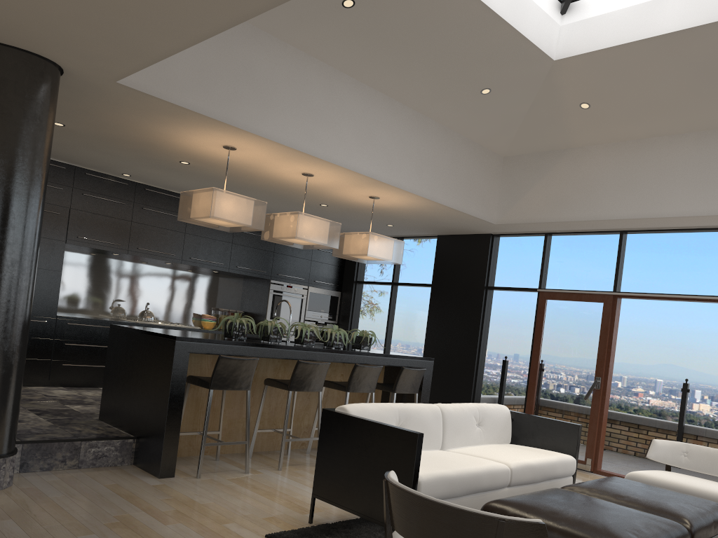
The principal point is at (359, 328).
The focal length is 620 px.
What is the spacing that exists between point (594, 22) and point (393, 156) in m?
2.08

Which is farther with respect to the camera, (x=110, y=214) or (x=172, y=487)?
(x=110, y=214)

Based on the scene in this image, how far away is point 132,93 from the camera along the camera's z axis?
14.2 ft

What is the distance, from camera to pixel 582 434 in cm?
702

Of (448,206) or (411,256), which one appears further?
(411,256)

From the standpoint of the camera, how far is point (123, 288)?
8161 millimetres

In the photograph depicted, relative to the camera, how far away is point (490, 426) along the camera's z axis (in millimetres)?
4992

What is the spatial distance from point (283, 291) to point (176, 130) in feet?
13.8

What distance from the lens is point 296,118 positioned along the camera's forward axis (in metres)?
5.23

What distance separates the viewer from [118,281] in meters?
8.11

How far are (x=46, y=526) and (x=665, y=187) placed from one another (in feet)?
19.6

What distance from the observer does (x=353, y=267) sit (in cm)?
985

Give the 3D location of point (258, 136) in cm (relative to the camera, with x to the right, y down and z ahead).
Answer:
(-82, -155, 502)

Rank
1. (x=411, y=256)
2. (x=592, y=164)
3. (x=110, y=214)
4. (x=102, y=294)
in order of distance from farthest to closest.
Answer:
(x=411, y=256)
(x=102, y=294)
(x=110, y=214)
(x=592, y=164)

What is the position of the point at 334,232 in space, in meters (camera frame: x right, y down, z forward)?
(-0.24, -0.93, 6.02)

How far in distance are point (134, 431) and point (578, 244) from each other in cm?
532

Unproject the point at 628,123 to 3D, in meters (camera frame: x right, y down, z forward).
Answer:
(2.67, -2.03, 6.14)

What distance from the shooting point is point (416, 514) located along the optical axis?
7.98ft

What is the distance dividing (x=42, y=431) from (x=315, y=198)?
12.7 feet

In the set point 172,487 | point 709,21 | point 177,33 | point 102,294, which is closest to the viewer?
point 177,33

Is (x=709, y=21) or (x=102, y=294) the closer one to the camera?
(x=709, y=21)

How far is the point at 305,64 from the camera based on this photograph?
5.25 meters

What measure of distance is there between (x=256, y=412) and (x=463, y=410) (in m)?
2.11
